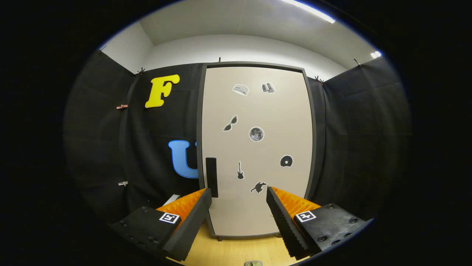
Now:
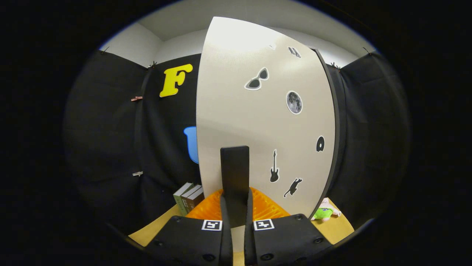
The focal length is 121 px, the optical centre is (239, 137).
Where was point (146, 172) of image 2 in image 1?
[131, 182]
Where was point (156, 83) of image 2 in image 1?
[142, 92]
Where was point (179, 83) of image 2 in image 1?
[165, 95]
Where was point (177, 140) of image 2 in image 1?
[161, 152]
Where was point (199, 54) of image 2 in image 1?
[187, 64]
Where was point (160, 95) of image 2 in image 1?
[146, 105]
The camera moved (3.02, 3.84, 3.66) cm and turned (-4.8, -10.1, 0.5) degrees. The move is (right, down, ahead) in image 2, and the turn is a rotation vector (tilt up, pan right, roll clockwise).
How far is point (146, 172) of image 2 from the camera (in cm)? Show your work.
Match in image 1: (131, 182)
Lens distortion: too large to triangulate
Estimated depth ≈ 76.6 cm
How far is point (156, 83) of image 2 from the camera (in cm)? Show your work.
Match in image 1: (142, 92)
Lens distortion: too large to triangulate
Estimated depth ≈ 72.7 cm
